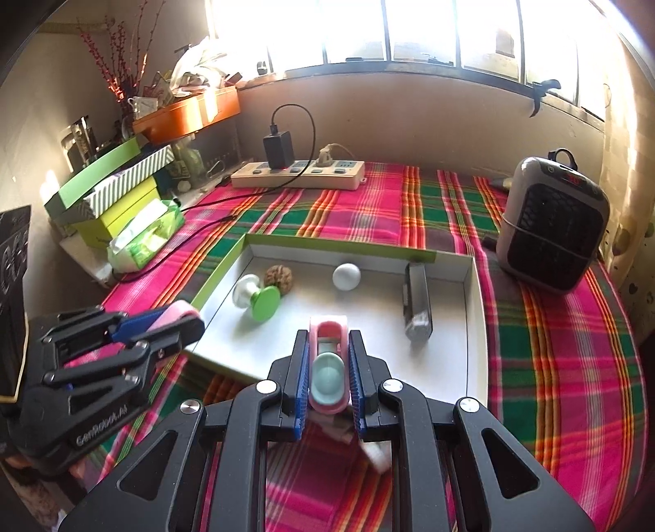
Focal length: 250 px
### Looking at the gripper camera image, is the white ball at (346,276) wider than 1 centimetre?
yes

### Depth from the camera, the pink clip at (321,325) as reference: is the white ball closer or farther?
farther

